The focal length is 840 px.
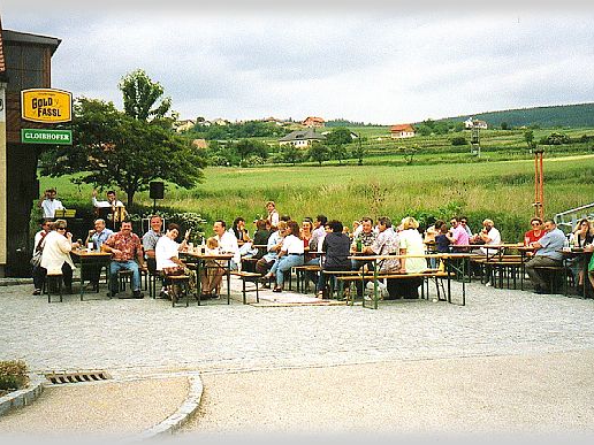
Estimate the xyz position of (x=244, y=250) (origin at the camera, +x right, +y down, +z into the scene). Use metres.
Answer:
(-1.13, 0.59, 18.00)

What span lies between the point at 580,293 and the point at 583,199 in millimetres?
13959

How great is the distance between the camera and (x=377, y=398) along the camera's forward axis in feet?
23.1

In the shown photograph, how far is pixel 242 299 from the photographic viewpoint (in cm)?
1471

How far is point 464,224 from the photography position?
19487 mm

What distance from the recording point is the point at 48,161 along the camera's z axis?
96.2ft

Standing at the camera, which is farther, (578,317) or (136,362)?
(578,317)

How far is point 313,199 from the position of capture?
32.5 m

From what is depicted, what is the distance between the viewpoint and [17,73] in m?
19.7

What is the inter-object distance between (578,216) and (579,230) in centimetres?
1083

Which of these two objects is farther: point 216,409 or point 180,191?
point 180,191

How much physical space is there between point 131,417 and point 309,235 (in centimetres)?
1119

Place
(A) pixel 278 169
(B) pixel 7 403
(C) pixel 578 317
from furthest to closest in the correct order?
1. (A) pixel 278 169
2. (C) pixel 578 317
3. (B) pixel 7 403

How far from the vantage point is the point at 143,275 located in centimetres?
1667

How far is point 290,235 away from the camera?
1571cm

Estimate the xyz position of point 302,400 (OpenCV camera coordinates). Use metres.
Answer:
(0.04, 1.48, 6.95)

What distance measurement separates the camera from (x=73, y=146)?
2839cm

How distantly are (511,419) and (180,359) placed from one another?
3868 millimetres

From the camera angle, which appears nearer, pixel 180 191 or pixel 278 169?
pixel 180 191

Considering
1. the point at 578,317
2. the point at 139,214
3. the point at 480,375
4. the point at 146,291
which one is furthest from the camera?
the point at 139,214

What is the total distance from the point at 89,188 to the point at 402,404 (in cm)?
2478

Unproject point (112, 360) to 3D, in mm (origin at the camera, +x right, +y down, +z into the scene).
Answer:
(-1966, 1470, 8898)

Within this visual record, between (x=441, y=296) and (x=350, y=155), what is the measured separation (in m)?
24.9
